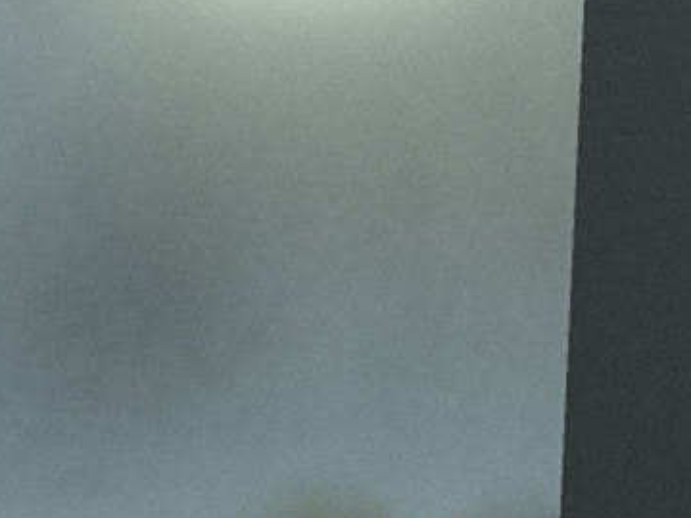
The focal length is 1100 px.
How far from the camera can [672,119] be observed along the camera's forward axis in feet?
2.99

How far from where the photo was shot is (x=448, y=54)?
426 millimetres

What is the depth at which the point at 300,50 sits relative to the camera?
1.255ft

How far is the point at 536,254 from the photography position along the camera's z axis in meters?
0.47

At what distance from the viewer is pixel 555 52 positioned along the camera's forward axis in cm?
46.3

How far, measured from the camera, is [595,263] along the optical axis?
0.96 metres

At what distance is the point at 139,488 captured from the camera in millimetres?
367
